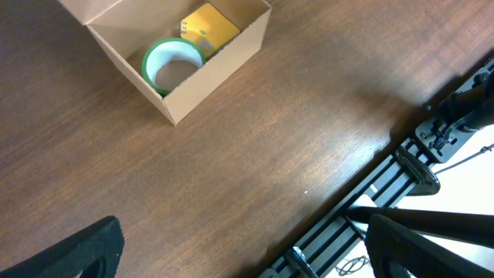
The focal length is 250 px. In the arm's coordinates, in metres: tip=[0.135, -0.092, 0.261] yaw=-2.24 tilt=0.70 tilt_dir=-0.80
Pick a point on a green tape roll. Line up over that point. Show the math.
Green tape roll: pixel (174, 49)
Where the gripper would land: (225, 207)
Gap right in the picture ≈ -0.083 m
Gap up in the picture ≈ 0.226 m
Picture right, in the arm's axes = (cos(yaw), sin(yaw)) = (cos(-2.24), sin(-2.24)) = (-0.620, -0.784)
Picture up, in the arm's axes = (-sin(yaw), cos(yaw)) = (0.784, -0.620)
Move = gap right × picture right + gap up × picture up = -0.083 × (-0.620, -0.784) + 0.226 × (0.784, -0.620) = (0.229, -0.075) m
Goal = tip + move = (0.135, -0.092) + (0.229, -0.075) = (0.364, -0.167) m
Distance to move = √(0.229² + (-0.075)²) = 0.241 m
Lined up to begin with (within 0.02 m)? 0.241 ≥ 0.02, so no
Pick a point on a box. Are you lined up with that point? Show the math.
Box: pixel (127, 23)
Where the gripper would land: (225, 207)
Gap right in the picture ≈ -0.142 m
Gap up in the picture ≈ 0.243 m
Picture right, in the arm's axes = (cos(yaw), sin(yaw)) = (cos(-2.24), sin(-2.24)) = (-0.620, -0.784)
Picture up, in the arm's axes = (-sin(yaw), cos(yaw)) = (0.784, -0.620)
Move = gap right × picture right + gap up × picture up = -0.142 × (-0.620, -0.784) + 0.243 × (0.784, -0.620) = (0.279, -0.039) m
Goal = tip + move = (0.135, -0.092) + (0.279, -0.039) = (0.414, -0.131) m
Distance to move = √(0.279² + (-0.039)²) = 0.282 m
Lined up (within 0.02 m)? 0.282 ≥ 0.02, so no
